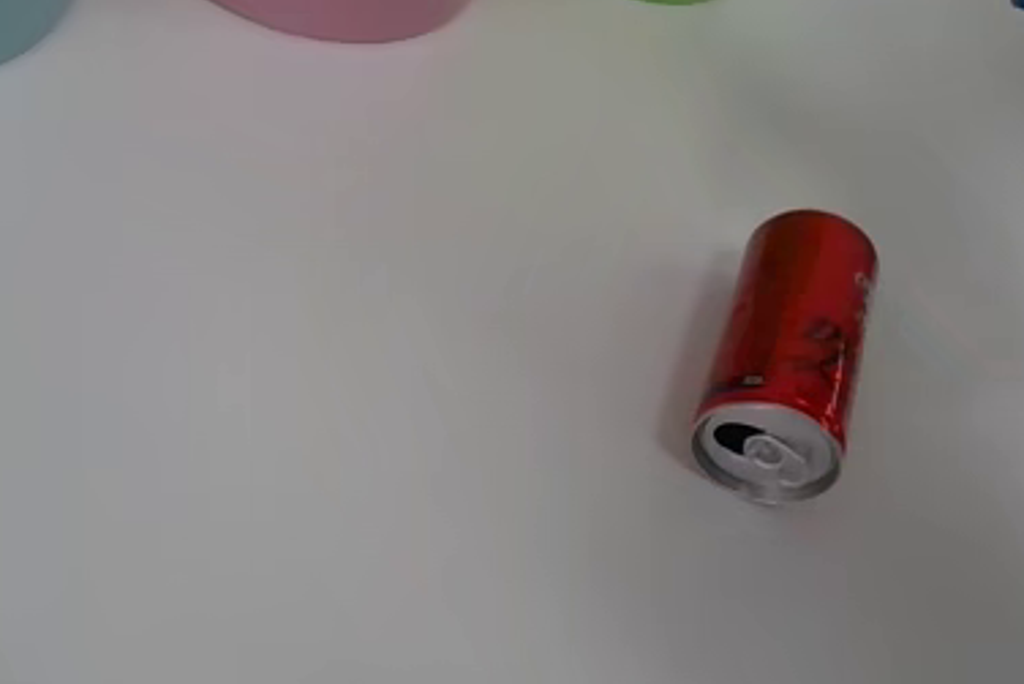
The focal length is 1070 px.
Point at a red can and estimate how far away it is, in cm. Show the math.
Location: (780, 393)
Edge pixels: (723, 340), (855, 373)
Apparent size = sqrt((855 - 723)^2 + (373 - 340)^2) = 136 px
Physical size: about 4.5 cm
Depth = focal length * physical size / apparent size = 1070 * 4.5 / 136 = 35.4 cm
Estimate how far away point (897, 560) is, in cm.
38.7
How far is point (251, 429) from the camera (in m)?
0.298
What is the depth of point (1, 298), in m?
0.284
